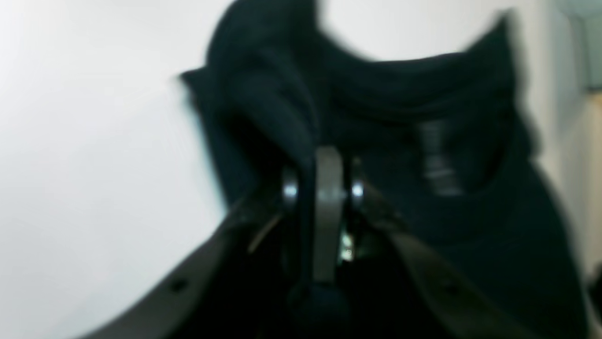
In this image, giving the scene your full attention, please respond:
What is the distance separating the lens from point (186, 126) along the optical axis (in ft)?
0.400

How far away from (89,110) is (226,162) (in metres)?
0.046

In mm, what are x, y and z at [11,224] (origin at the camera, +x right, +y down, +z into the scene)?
(-83, 16, 92)

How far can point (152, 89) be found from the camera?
11.8 cm

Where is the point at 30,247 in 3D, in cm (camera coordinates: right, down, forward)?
(-7.9, 2.3, 9.3)

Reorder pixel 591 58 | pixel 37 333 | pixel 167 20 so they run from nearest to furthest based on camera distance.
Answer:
1. pixel 37 333
2. pixel 167 20
3. pixel 591 58

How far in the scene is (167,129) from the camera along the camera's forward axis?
0.387 ft

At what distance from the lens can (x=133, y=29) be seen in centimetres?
11.7

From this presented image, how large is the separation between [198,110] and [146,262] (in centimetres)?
5.7

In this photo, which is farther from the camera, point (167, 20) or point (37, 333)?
point (167, 20)

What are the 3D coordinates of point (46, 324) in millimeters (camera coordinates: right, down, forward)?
(-74, 45, 92)

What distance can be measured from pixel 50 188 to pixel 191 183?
1.63 inches

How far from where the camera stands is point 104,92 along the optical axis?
110mm

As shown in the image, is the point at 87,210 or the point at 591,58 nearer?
the point at 87,210

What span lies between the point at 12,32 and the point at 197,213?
0.255ft

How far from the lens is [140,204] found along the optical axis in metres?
0.110

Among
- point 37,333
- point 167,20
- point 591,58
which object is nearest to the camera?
point 37,333

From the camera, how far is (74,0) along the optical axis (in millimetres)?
109

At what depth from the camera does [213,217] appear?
120mm

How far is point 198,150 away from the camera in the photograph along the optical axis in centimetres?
12.2

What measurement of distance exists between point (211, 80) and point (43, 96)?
0.051m

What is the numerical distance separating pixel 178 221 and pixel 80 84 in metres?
0.055

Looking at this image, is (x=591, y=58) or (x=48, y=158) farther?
(x=591, y=58)
